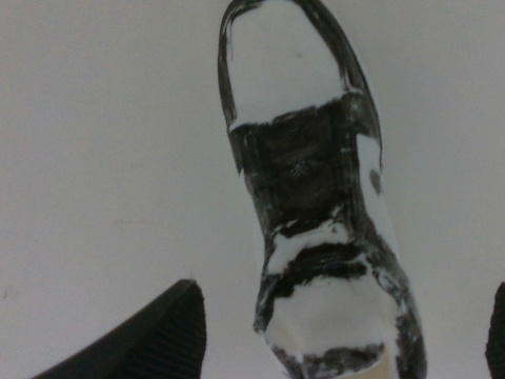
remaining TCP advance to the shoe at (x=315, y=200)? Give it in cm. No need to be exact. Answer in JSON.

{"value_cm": 4}

